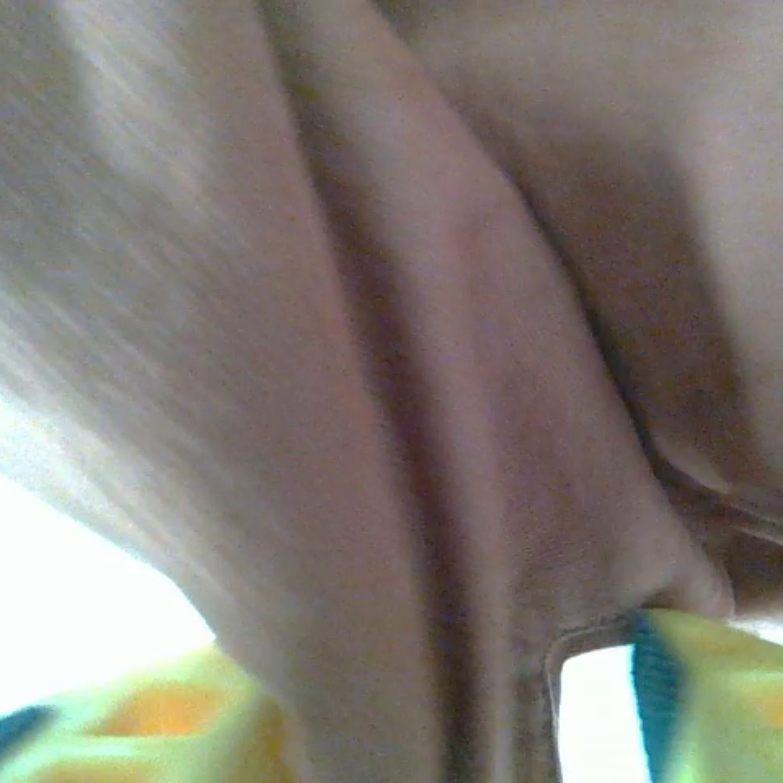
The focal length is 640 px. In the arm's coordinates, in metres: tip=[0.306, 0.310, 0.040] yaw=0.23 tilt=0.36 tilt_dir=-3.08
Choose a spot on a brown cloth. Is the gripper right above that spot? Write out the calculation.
Brown cloth: at (455, 330)
Going straight down, the gripper lands at: (484, 640)
Error right in the picture ≈ -0.005 m
Error up in the picture ≈ 0.045 m
Picture right, in the arm's axes = (cos(yaw), sin(yaw)) = (cos(0.23), sin(0.23)) = (0.974, 0.228)
Picture up, in the arm's axes = (-sin(yaw), cos(yaw)) = (-0.228, 0.974)
Move = error right · picture right + error up · picture up = -0.005 · (0.974, 0.228) + 0.045 · (-0.228, 0.974) = (-0.015, 0.043) m
Target = tip + move = (0.306, 0.310) + (-0.015, 0.043) = (0.291, 0.353) m
Distance to move = √((-0.015)² + 0.043²) = 0.046 m
Lined up (within 0.02 m)? 0.046 ≥ 0.02, so no
